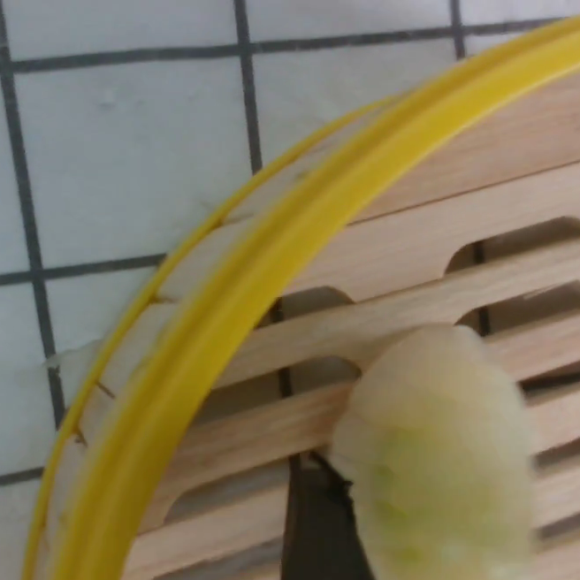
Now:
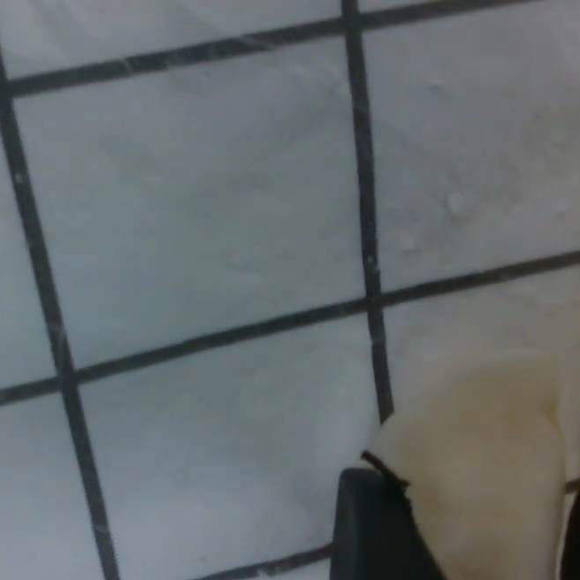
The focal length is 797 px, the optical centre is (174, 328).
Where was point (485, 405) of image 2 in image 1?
out of view
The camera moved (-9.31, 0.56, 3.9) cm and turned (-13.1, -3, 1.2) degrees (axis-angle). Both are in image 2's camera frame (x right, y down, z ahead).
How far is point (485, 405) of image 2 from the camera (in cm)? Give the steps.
In image 1: out of view, so can't triangulate
Depth ≈ 13.5 cm
